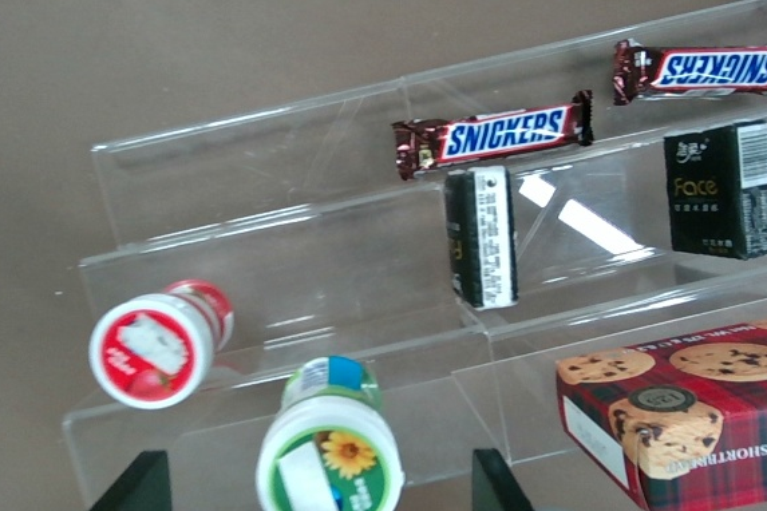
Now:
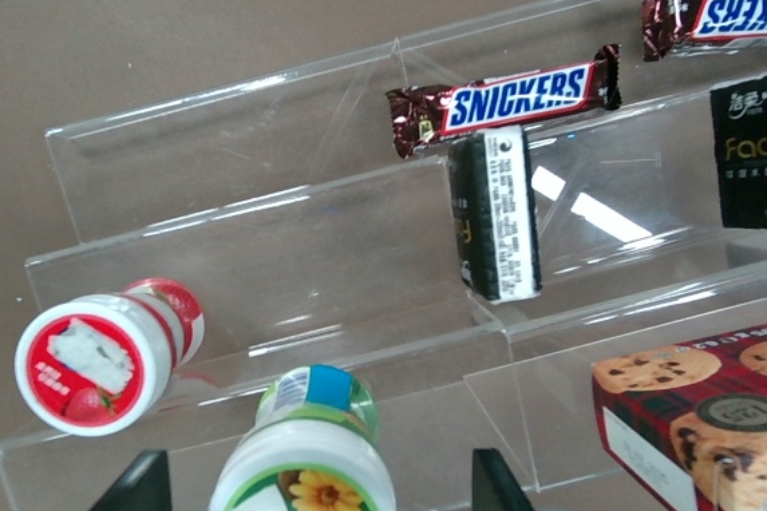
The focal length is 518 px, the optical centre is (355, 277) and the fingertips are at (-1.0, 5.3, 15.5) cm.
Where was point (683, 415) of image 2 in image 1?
[619, 400]
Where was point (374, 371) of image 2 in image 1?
[377, 362]
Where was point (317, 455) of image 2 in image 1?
[342, 420]
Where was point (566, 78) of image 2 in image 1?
[547, 117]
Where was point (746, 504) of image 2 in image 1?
[656, 464]
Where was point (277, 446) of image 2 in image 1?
[312, 413]
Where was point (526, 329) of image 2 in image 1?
[504, 332]
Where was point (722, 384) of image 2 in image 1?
[652, 378]
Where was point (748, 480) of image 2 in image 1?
[658, 446]
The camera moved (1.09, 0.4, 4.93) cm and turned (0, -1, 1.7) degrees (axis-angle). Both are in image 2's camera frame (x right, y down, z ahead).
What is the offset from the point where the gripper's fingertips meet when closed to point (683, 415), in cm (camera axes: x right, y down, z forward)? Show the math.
In image 1: (619, 400)
Lens distortion: small
Corrected for the turn = (619, 400) rotated by (0, 1, -1.7) degrees = (634, 393)
Parallax in x = 634 - 683 = -49 px
Pixels from centre = 634 - 355 = 279 px
Depth = (focal length * move right - pixels from centre * move ahead) / parallax = (518 * 1.09 - 279 * 4.93) / (-49) = (564.62 - 1375.47) / (-49) = -810.85 / (-49) = 16.5 cm
Right of the camera = (x - centre x) * depth / focal length = (683 - 355) * 16.5 / 518 = 10.4 cm
Down from the camera = (y - centre y) * depth / focal length = (415 - 277) * 16.5 / 518 = 4.4 cm
From the fingertips = (right, down, depth) - fingertips = (10.4, 4.4, 16.5) - (-1.0, 5.3, 15.5) = (11.4, -0.9, 1.0) cm
Between the fingers? no
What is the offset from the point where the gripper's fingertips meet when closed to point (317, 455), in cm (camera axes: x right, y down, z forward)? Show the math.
In image 1: (342, 420)
Lens distortion: small
Corrected for the turn = (342, 420) rotated by (0, 1, -1.7) degrees = (355, 420)
Parallax in x = 355 - 317 = 38 px
Pixels from centre = 355 - 355 = 0 px
Depth = (focal length * move right - pixels from centre * move ahead) / parallax = (518 * 1.09 - 0 * 4.93) / 38 = (564.62 - 0) / 38 = 564.62 / 38 = 14.9 cm
Right of the camera = (x - centre x) * depth / focal length = (317 - 355) * 14.9 / 518 = -1.1 cm
Down from the camera = (y - centre y) * depth / focal length = (455 - 277) * 14.9 / 518 = 5.1 cm
From the fingertips = (right, down, depth) - fingertips = (-1.1, 5.1, 14.9) - (-1.0, 5.3, 15.5) = (-0.1, -0.2, -0.6) cm
Between the fingers? yes
